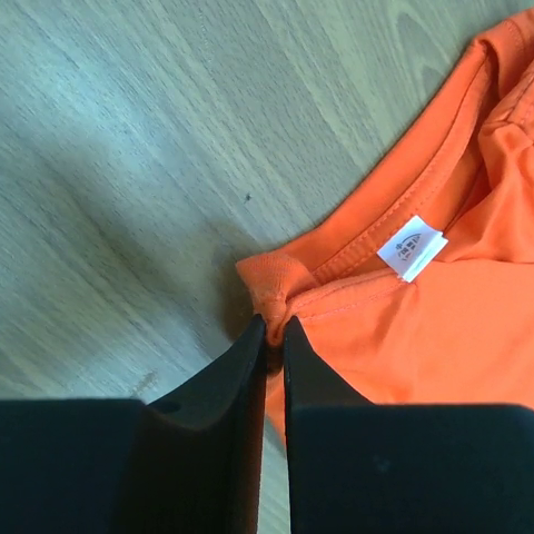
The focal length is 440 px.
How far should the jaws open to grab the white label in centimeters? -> 2.0 centimeters.
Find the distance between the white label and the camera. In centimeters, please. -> 20.0 centimeters.
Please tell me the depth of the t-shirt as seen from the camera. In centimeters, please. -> 25.0 centimeters.
